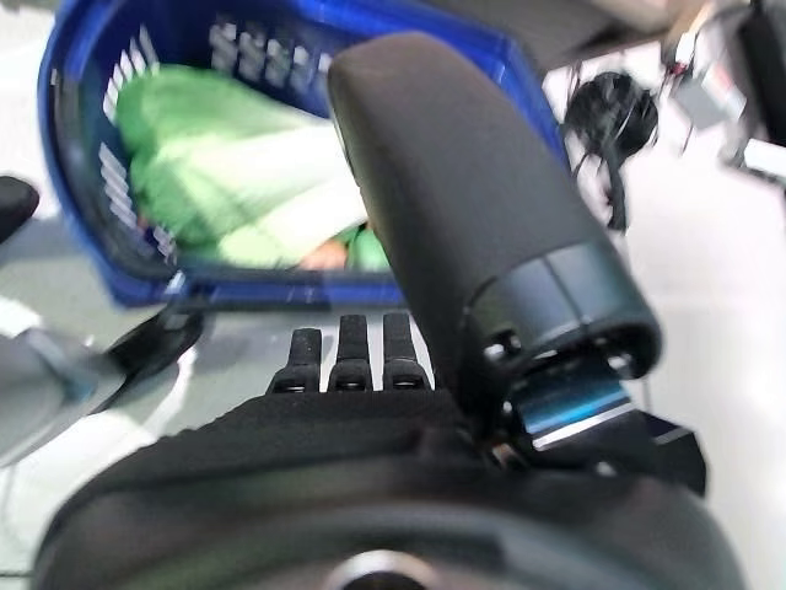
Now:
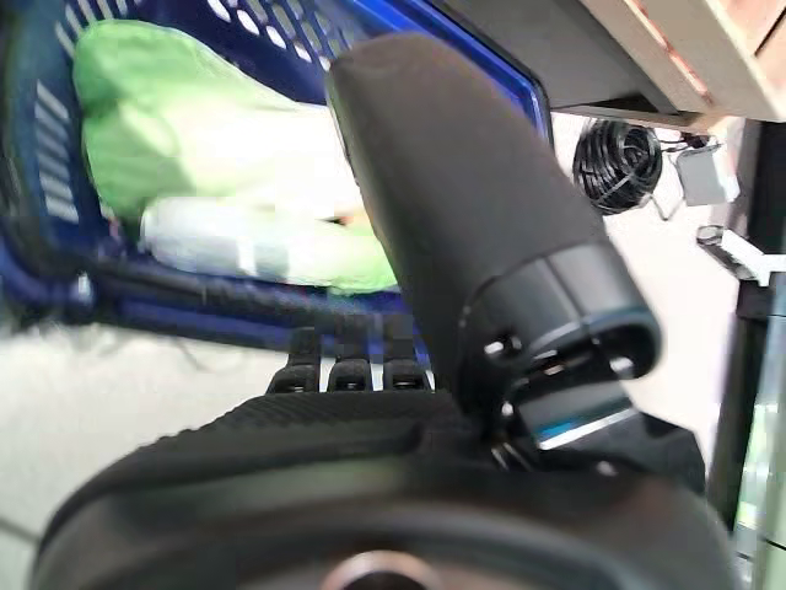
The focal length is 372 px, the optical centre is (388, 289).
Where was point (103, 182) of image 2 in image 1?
[161, 215]
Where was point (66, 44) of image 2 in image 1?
[109, 100]
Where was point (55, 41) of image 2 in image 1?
[100, 96]
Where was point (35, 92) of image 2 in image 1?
[92, 142]
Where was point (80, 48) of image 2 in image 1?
[120, 101]
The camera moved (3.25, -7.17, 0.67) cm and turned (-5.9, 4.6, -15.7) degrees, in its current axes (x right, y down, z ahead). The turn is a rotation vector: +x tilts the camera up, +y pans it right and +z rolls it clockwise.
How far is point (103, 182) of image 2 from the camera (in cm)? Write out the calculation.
In image 1: (161, 215)
Lens distortion: small
With the camera's turn undone = (161, 215) rotated by (5.9, -4.6, 15.7) degrees = (146, 100)
Parallax in y = 100 − 182 = -82 px
Pixels from centre = 100 − 289 = -189 px
Depth = (focal length × move down − pixels from centre × move ahead) ÷ parallax = (372 × (-7.17) − (-189) × 0.67) ÷ (-82) = (-2667.24 − (-126.63)) ÷ (-82) = -2540.61 ÷ (-82) = 31.0 cm
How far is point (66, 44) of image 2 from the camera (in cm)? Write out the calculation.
In image 1: (109, 100)
Lens distortion: small
With the camera's turn undone = (109, 100) rotated by (5.9, -4.6, 15.7) degrees = (114, -50)
Parallax in y = -50 − 44 = -94 px
Pixels from centre = -50 − 289 = -339 px
Depth = (focal length × move down − pixels from centre × move ahead) ÷ parallax = (372 × (-7.17) − (-339) × 0.67) ÷ (-94) = (-2667.24 − (-227.13)) ÷ (-94) = -2440.11 ÷ (-94) = 26.0 cm
